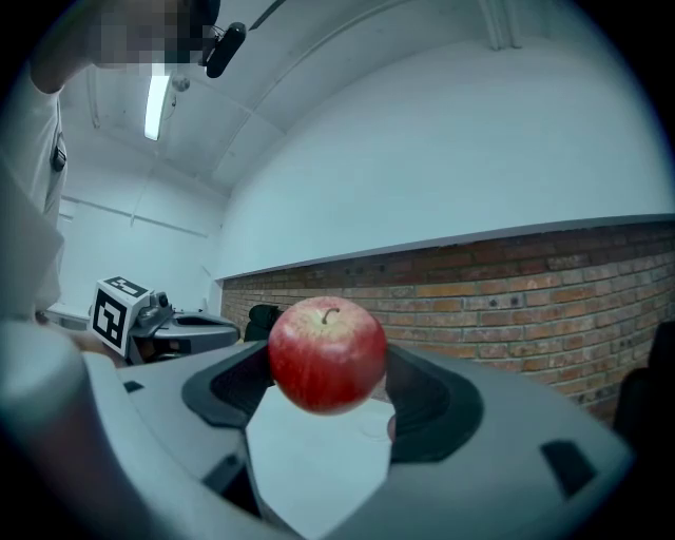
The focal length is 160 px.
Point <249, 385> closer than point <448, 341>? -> Yep
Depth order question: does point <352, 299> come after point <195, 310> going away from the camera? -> Nope
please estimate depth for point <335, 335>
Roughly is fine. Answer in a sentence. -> Seen from the camera, point <335, 335> lies at a depth of 7 cm.
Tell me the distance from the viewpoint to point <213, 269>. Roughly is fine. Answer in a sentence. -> The z-distance from the camera to point <213, 269> is 216 cm.
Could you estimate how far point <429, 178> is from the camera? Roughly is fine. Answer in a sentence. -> The depth of point <429, 178> is 51 cm.
